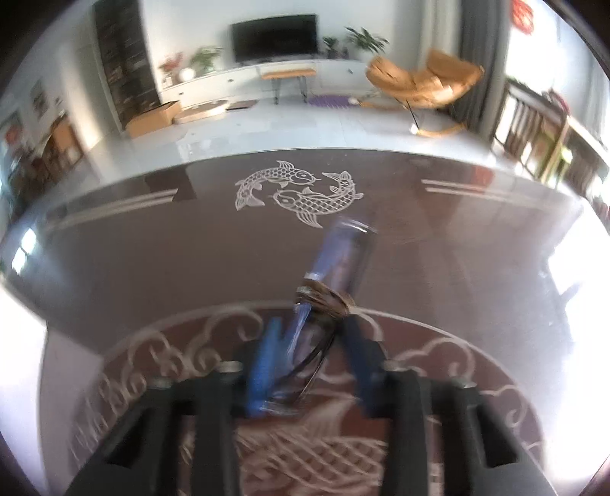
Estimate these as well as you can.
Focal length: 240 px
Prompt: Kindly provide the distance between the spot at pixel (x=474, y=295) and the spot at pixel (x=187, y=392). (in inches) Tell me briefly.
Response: Close to 7 inches.

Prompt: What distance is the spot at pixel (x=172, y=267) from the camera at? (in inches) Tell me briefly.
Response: Close to 7 inches.

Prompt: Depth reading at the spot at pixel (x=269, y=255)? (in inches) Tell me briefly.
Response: About 7 inches from the camera.

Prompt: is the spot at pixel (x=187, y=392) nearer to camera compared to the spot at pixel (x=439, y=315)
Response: yes

